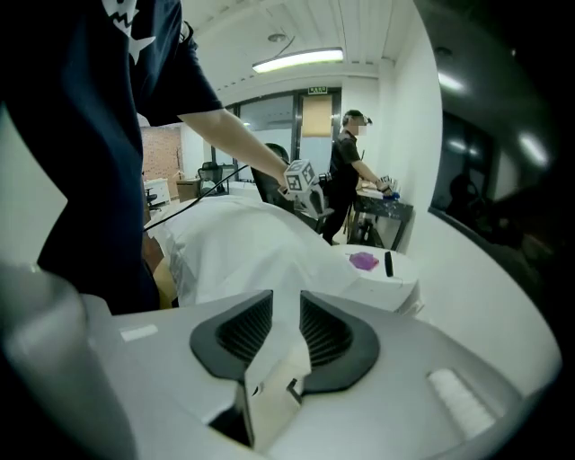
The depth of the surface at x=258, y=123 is 107 in.
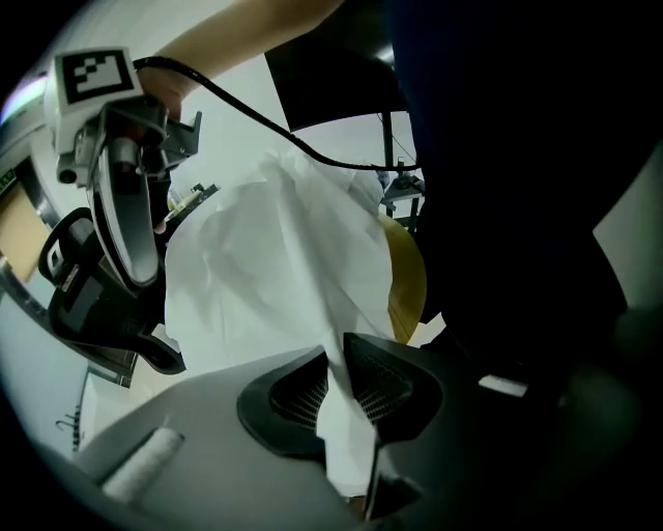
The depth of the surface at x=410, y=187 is 29 in.
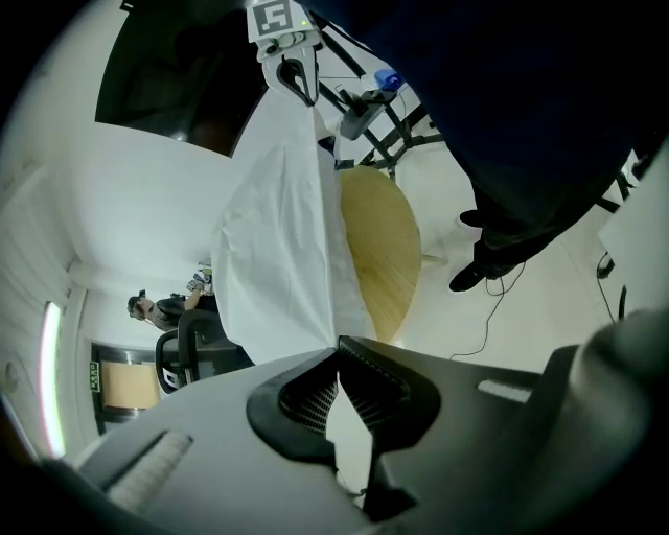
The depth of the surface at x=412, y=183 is 38 in.
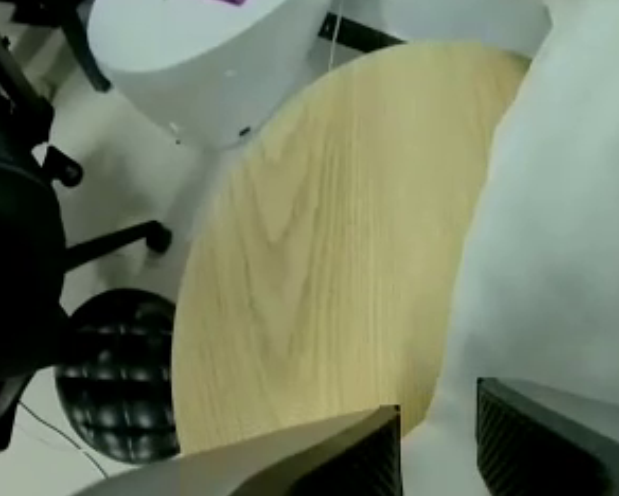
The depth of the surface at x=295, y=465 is 3 in.
